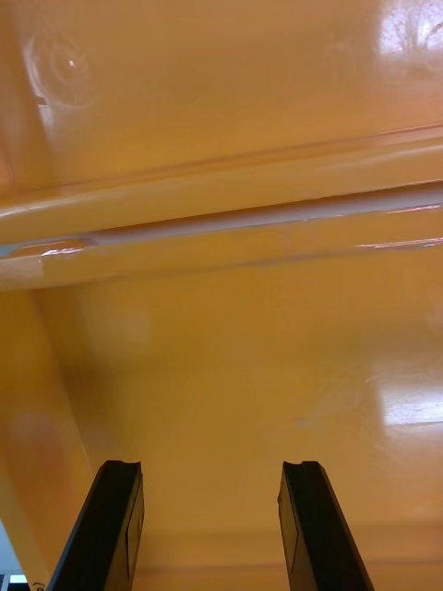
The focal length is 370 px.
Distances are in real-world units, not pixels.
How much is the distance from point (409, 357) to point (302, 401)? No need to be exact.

Estimated: 72 mm.

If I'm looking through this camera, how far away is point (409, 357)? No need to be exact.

It's about 225 mm away.

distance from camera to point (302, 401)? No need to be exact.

That's 239 mm.

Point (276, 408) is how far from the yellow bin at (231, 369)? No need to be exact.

I'd say 42 mm.

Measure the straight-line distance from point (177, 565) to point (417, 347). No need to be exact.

Roughly 258 mm.

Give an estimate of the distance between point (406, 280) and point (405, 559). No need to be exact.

Best guess: 232 mm.

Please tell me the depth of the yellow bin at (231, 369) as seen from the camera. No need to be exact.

I'd estimate 234 mm.

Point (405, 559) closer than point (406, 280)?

No.

